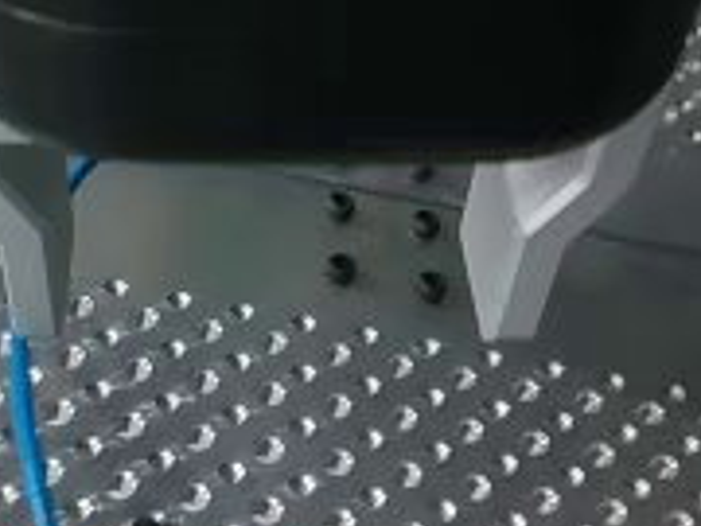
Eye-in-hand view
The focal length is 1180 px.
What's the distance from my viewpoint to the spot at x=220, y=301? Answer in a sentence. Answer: Relative to the camera, the spot at x=220, y=301 sits at a depth of 367 mm.
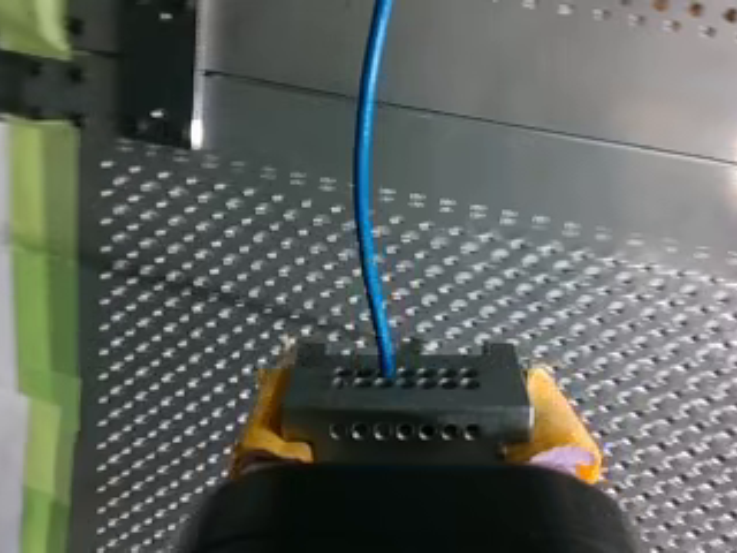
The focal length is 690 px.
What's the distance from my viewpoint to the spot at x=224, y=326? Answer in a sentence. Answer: Relative to the camera, the spot at x=224, y=326 sits at a depth of 499 mm.
